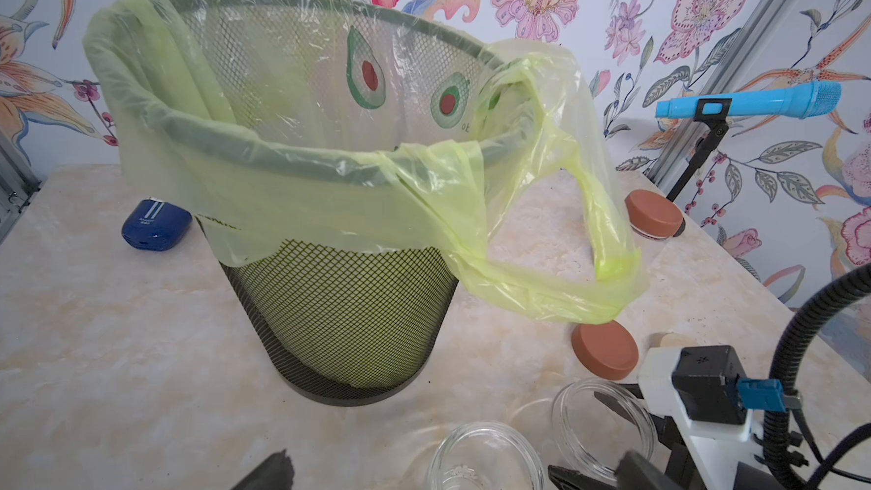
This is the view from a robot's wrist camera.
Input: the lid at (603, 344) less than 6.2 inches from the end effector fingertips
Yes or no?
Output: no
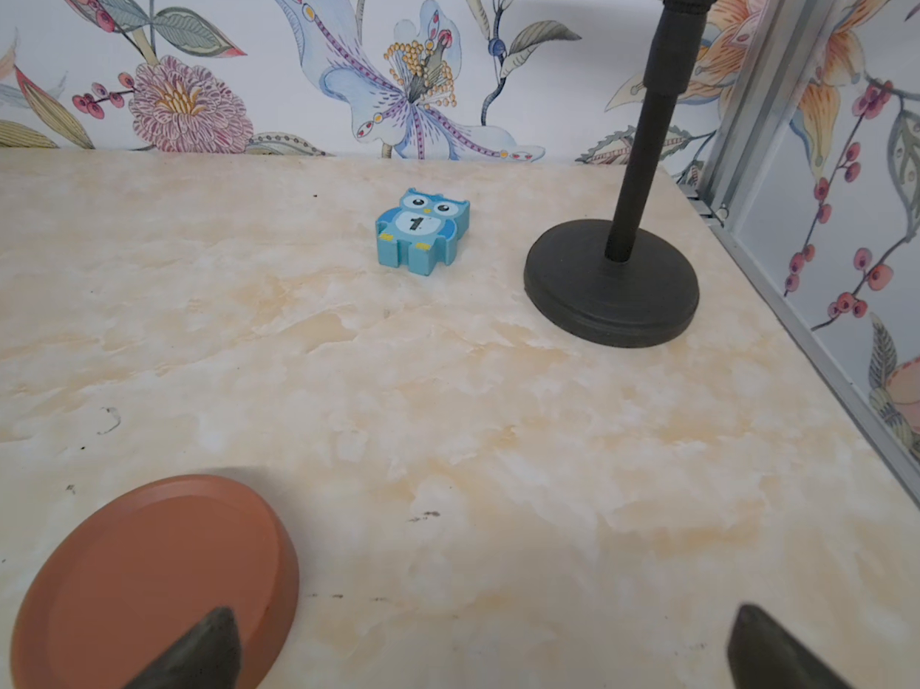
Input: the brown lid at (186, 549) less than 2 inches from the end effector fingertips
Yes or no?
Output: no
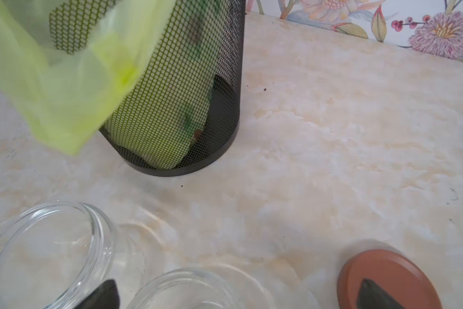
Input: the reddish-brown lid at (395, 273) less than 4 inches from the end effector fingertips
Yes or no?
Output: no
